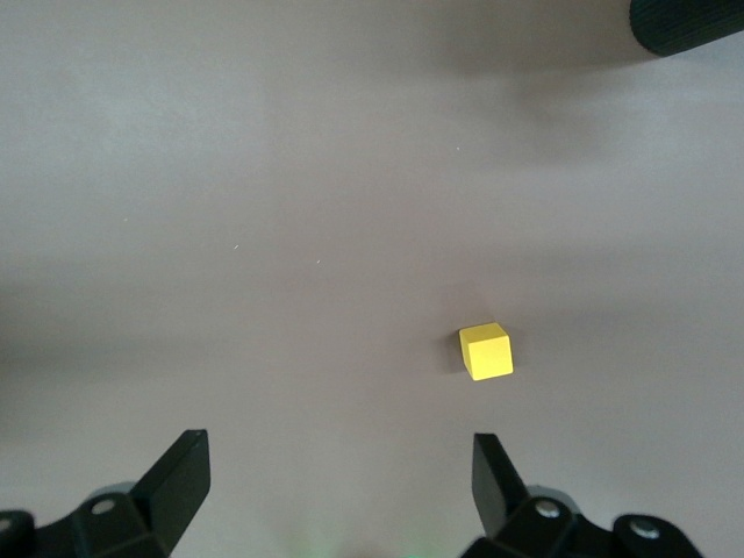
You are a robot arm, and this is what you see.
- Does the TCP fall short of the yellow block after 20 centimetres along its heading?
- yes
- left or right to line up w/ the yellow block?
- The lateral correction needed for the yellow block is to the right.
